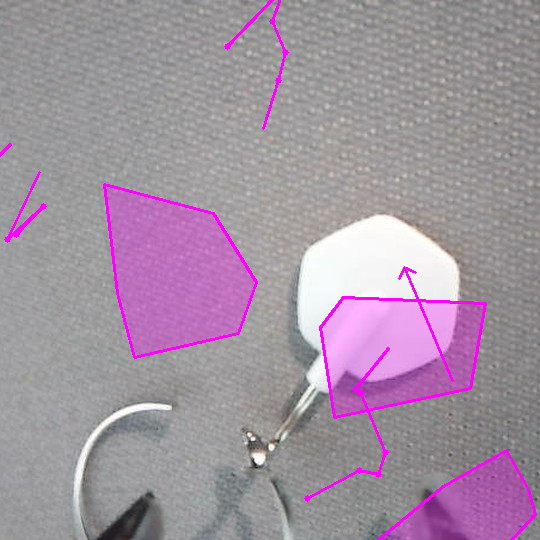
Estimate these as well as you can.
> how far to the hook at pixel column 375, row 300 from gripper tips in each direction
1.4 centimetres to the right, then 2.8 centimetres up, then 2.0 centimetres forward
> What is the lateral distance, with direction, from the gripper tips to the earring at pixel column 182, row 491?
2.6 centimetres to the left
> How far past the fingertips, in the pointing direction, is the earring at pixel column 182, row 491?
1.3 centimetres
